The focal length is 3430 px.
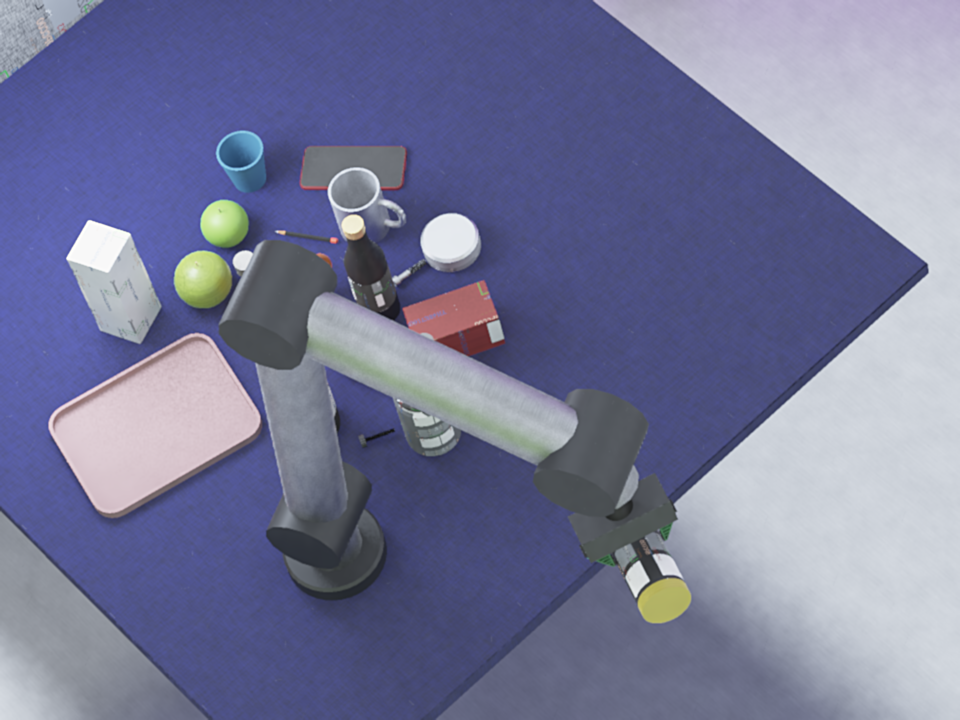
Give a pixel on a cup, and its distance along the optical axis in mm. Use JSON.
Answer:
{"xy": [243, 160], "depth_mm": 5163}

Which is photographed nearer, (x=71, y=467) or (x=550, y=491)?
(x=550, y=491)

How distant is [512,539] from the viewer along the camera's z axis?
4.791 meters

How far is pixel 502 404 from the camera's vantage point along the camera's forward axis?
418.8 cm

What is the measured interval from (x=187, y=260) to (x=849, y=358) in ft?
4.564

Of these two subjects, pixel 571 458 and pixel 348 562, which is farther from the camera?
pixel 348 562

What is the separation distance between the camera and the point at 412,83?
5212 mm

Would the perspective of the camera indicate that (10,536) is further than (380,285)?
Yes

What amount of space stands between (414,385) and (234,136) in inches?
41.34

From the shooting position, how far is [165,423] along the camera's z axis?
4.966 m

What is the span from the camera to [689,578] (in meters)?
5.736

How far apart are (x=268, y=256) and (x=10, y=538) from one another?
6.335ft

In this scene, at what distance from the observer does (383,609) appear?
4.765m

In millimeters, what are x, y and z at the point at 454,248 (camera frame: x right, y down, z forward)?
(-37, -163, 5008)

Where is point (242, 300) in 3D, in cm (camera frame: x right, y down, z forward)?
(-28.7, -7.2, 414.7)

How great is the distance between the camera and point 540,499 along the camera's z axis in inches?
189.64

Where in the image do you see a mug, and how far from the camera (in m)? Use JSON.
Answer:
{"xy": [363, 202], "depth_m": 5.104}

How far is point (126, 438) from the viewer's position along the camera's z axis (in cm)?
496.3

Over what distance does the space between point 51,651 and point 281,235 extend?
3.584 feet
